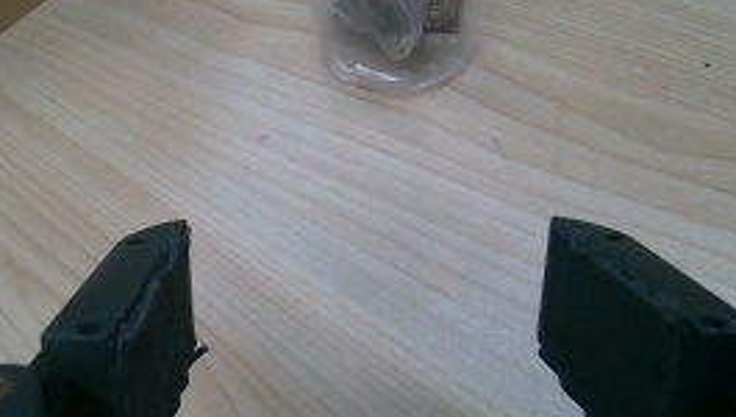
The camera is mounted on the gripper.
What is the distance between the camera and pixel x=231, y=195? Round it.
The depth is 6 inches.

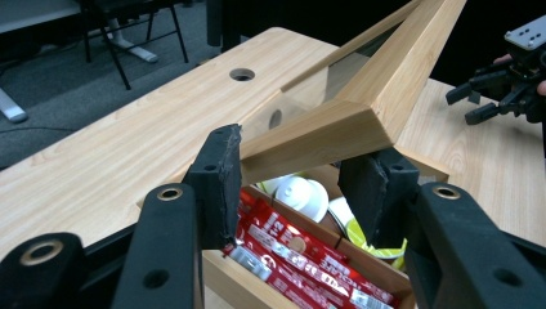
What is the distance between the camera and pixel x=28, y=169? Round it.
The depth is 14 inches.

